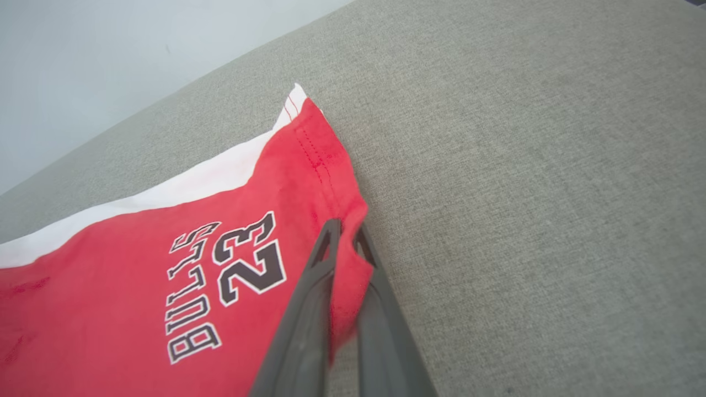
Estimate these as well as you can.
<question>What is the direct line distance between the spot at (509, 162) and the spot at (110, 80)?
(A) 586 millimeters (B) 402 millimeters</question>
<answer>A</answer>
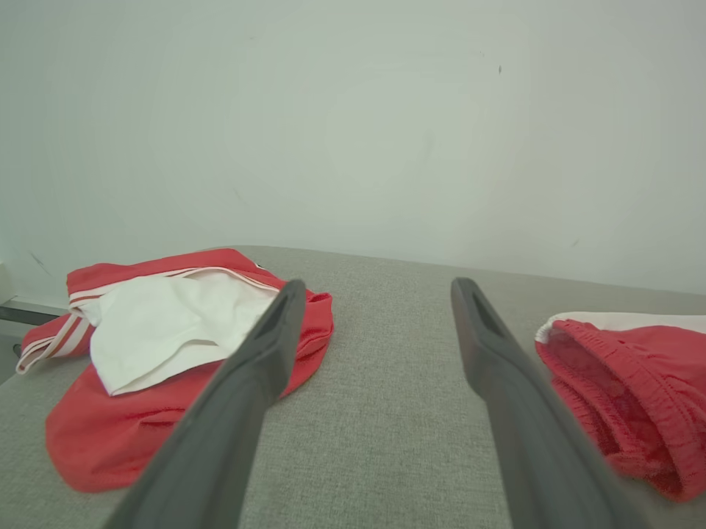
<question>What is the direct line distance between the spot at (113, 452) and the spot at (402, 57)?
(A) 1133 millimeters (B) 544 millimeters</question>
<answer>B</answer>
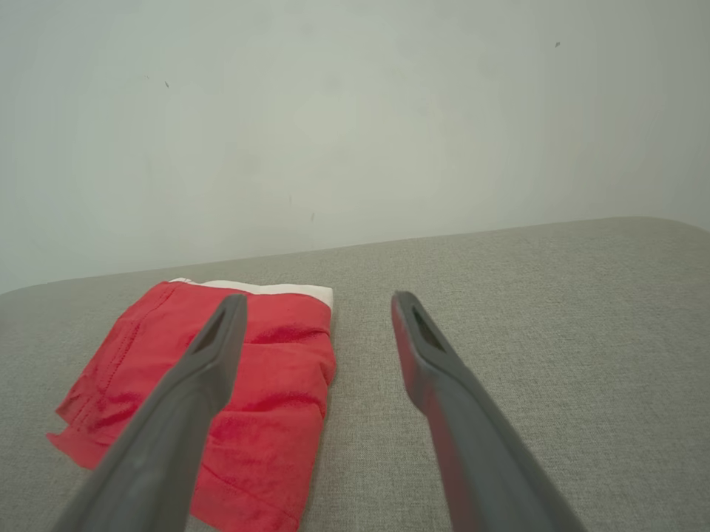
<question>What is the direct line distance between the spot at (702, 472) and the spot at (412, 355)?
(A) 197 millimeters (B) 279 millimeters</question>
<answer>A</answer>
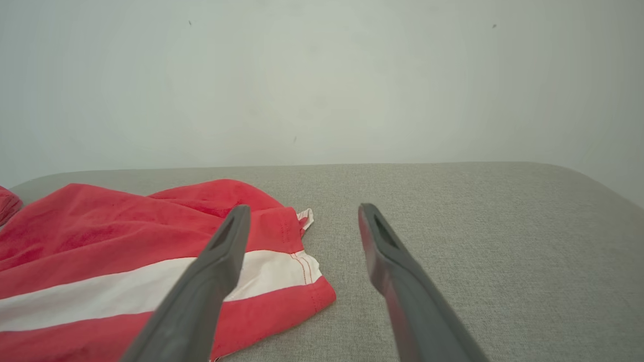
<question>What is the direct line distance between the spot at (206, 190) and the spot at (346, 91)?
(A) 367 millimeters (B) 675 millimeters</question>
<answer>A</answer>
